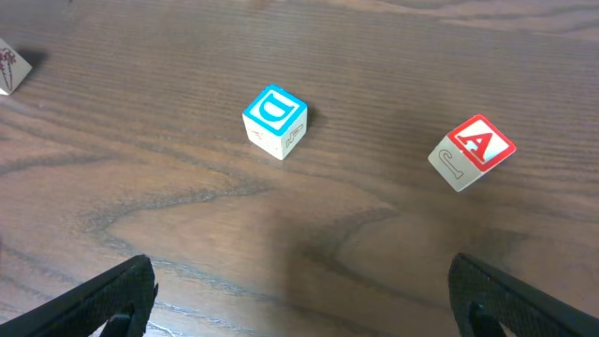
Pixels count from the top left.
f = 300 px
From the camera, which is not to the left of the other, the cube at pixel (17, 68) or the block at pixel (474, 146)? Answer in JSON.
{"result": "the block"}
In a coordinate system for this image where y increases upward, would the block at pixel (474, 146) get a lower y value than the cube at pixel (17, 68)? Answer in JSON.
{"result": "yes"}
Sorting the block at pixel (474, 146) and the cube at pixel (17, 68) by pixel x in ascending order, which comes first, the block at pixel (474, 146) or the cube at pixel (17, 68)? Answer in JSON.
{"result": "the cube"}
